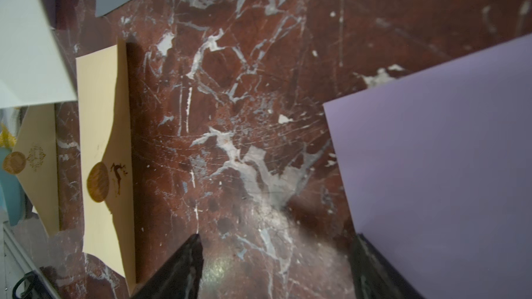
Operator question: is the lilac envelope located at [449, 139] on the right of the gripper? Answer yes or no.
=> yes
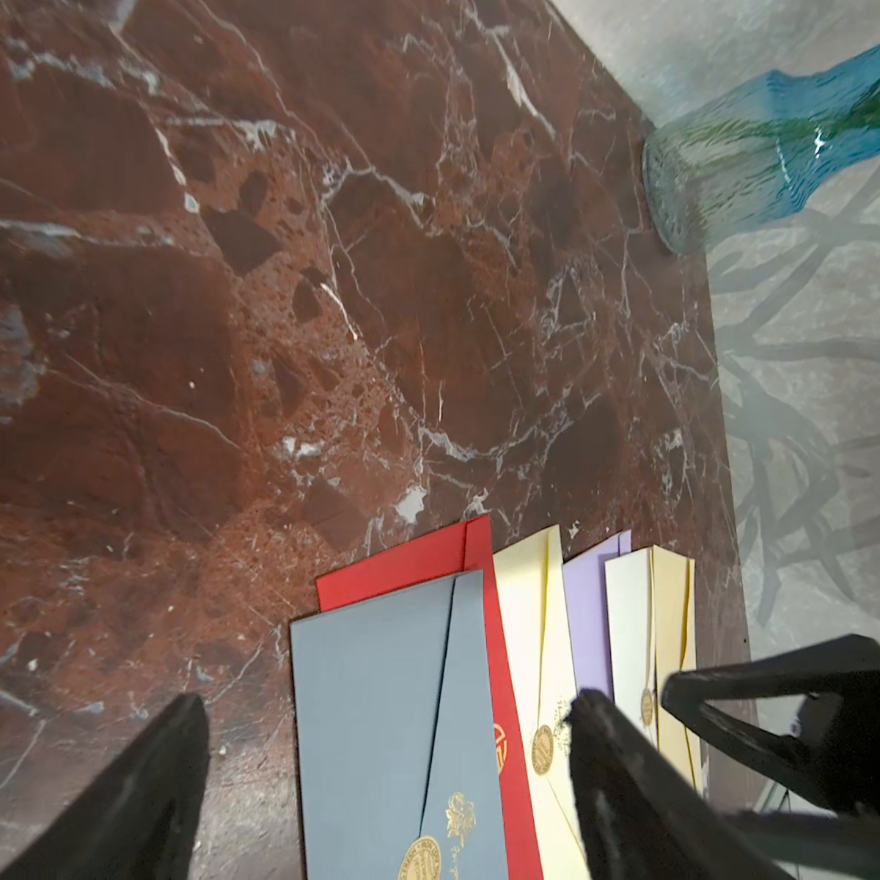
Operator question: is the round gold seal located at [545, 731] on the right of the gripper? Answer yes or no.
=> yes
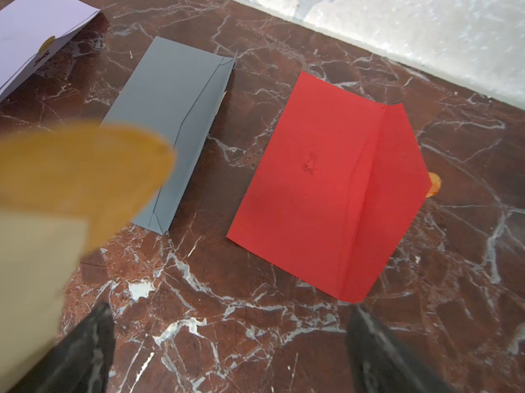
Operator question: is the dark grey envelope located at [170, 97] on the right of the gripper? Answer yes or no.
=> no
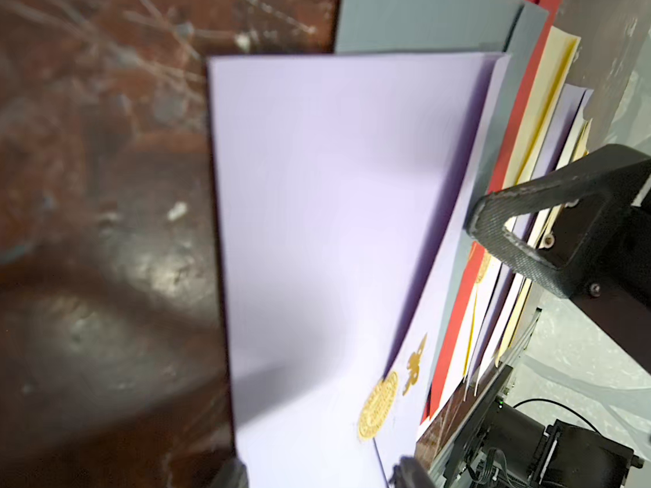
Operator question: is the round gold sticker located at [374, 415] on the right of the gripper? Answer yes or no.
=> yes
